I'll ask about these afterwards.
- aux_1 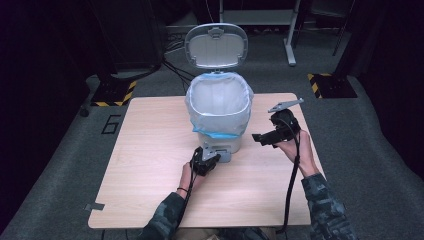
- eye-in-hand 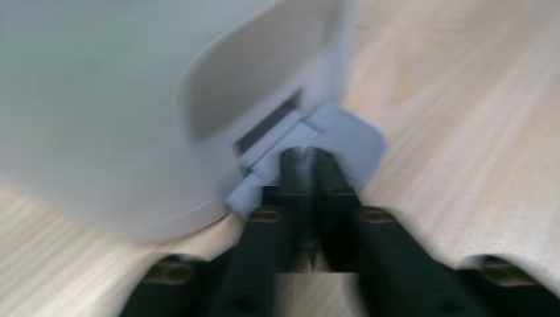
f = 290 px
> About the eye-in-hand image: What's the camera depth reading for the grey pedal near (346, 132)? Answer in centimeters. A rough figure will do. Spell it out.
Thirteen centimetres.
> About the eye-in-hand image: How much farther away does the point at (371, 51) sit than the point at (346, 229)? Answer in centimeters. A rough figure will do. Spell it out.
Eleven centimetres.
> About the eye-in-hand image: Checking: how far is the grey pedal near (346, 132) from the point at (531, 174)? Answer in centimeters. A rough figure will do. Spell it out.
Eight centimetres.
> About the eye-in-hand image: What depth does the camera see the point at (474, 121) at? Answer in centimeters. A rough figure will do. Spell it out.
Fourteen centimetres.
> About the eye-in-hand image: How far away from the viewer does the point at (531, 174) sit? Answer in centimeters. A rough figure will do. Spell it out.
Twelve centimetres.
